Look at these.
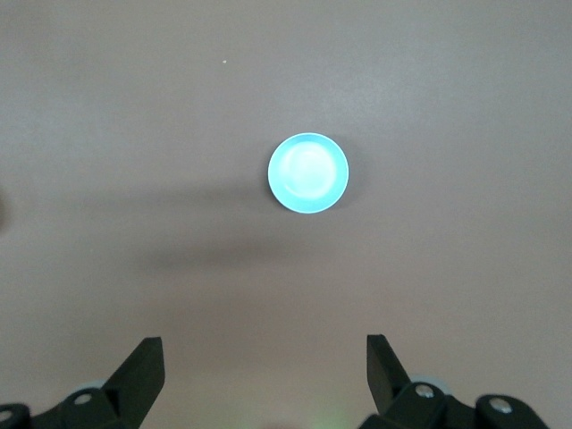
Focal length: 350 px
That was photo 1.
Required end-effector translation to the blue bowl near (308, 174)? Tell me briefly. 5 cm to the right, 8 cm up and 41 cm forward in the hand's frame.
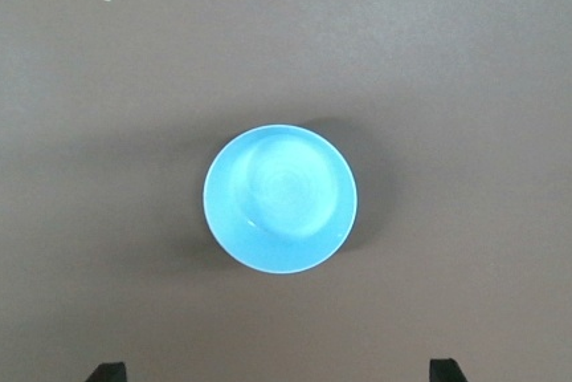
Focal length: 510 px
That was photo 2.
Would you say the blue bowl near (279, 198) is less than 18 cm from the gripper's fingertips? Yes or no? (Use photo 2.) No.
